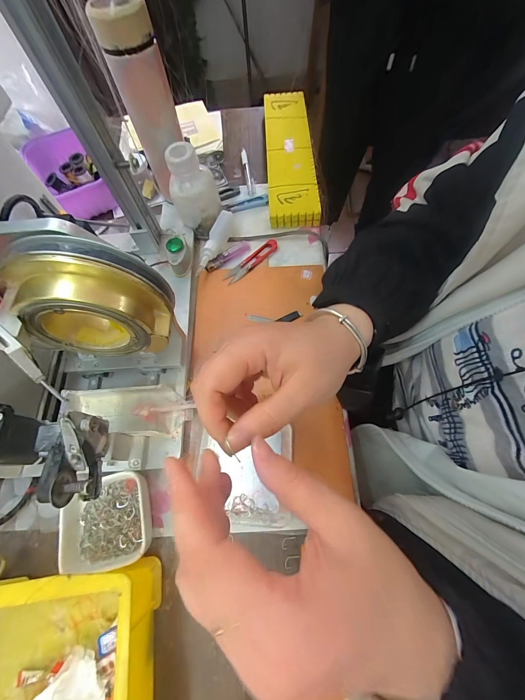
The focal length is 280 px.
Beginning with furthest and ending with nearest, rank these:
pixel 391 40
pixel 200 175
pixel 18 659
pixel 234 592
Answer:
pixel 391 40, pixel 200 175, pixel 18 659, pixel 234 592

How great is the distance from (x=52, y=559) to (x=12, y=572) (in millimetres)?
46

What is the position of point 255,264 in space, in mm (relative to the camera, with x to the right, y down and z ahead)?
(-11, -130, 419)

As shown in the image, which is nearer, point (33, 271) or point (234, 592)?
point (234, 592)

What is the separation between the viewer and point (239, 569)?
102 mm

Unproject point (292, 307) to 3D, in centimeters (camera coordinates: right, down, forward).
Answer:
(4.3, -6.0, 38.9)

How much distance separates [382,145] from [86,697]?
124.3cm

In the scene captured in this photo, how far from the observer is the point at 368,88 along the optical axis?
752 millimetres

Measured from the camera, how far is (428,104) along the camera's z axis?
74.9 centimetres

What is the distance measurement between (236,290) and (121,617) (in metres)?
0.355

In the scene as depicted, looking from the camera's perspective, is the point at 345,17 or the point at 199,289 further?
the point at 345,17

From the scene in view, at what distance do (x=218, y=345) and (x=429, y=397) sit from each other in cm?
24.6

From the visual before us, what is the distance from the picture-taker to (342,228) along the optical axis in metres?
1.217

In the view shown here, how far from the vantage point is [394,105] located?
0.760 meters

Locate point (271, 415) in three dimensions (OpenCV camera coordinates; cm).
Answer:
(0.6, 3.8, 16.1)

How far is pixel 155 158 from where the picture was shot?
43.4cm

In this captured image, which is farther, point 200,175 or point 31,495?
point 200,175

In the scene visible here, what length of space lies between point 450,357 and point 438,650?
19.0 centimetres

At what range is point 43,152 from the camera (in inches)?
18.93

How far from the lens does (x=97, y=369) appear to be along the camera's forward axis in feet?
1.067

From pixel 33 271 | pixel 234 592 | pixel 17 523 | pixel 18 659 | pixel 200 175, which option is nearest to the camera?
pixel 234 592

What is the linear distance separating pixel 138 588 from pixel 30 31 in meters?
0.472

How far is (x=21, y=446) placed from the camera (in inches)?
9.52
